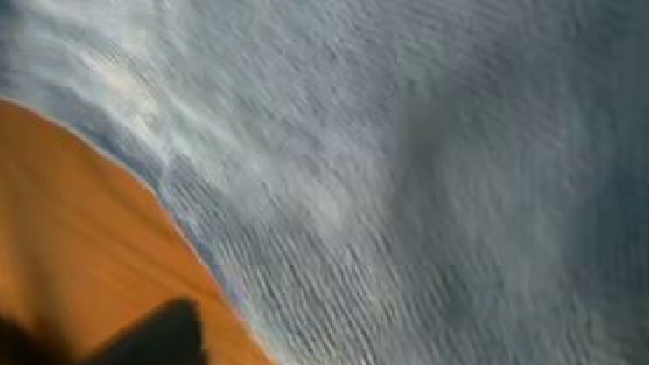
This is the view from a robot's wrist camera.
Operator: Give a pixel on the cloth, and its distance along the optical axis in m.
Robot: (x=452, y=81), 0.10 meters
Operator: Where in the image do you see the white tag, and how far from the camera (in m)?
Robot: not found
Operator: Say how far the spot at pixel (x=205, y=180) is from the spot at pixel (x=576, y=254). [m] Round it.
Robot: 0.12 meters
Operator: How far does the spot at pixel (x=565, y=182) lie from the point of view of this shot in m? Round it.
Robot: 0.09 meters
